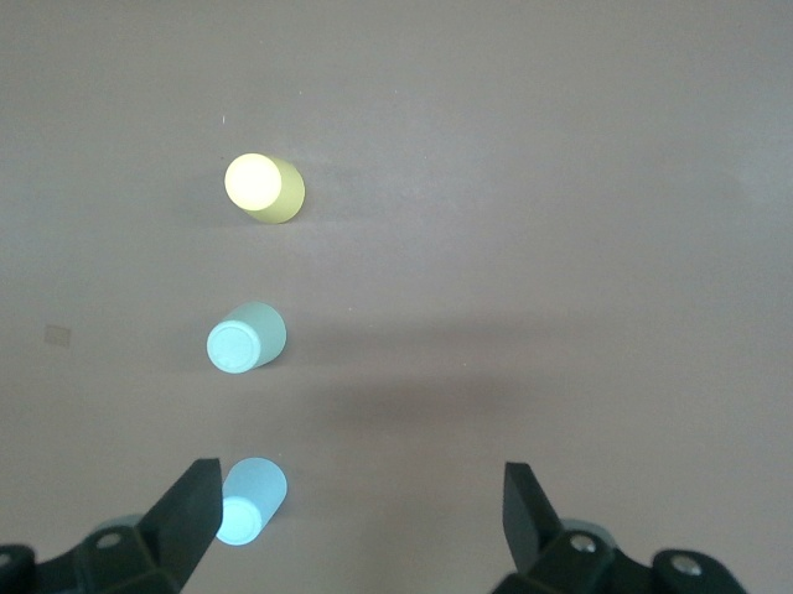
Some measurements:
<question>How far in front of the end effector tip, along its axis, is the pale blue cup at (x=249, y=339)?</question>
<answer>327 millimeters</answer>
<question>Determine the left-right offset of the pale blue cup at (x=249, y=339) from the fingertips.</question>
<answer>left: 139 millimeters</answer>
